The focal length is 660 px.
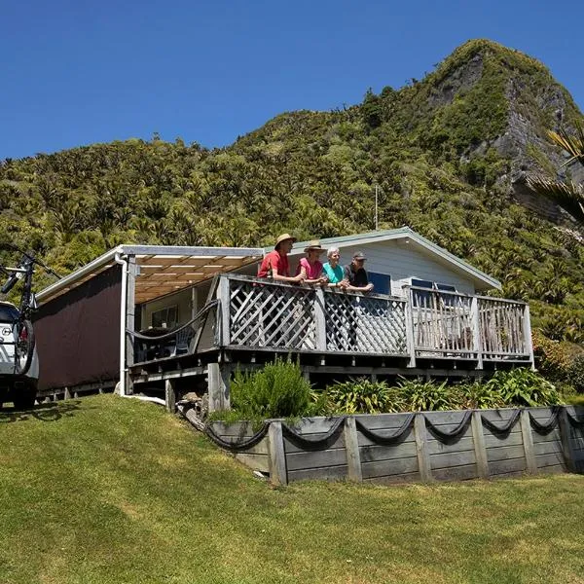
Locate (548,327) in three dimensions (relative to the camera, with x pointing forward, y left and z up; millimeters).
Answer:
(24172, -9382, -1300)

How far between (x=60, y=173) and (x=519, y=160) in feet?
108

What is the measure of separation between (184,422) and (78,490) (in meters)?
2.78

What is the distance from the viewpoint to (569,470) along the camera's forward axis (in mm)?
9867

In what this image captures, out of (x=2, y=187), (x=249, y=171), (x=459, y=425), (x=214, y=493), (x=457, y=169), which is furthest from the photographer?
(x=457, y=169)

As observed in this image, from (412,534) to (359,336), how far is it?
14.6 feet

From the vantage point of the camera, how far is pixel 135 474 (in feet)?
22.5

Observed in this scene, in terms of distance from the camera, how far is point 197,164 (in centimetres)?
4066

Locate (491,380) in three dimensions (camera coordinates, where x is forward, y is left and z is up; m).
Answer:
(11.63, -3.50, -1.55)

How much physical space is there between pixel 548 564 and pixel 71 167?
111 feet

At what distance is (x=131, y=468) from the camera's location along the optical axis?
700 cm

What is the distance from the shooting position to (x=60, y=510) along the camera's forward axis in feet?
18.7

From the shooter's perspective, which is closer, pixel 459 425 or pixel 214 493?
pixel 214 493

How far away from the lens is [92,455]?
729 cm

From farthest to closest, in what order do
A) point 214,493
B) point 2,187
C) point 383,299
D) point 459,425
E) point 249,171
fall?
1. point 249,171
2. point 2,187
3. point 383,299
4. point 459,425
5. point 214,493

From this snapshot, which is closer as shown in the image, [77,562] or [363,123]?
[77,562]

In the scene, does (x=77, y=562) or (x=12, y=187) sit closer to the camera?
(x=77, y=562)

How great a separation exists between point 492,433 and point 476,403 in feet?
5.10

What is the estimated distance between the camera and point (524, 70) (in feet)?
202

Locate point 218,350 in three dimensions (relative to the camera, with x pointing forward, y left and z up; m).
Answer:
(8.52, 0.95, -0.76)

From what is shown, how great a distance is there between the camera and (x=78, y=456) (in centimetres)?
718

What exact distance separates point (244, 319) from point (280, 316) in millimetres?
664

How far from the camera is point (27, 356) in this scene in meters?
8.77
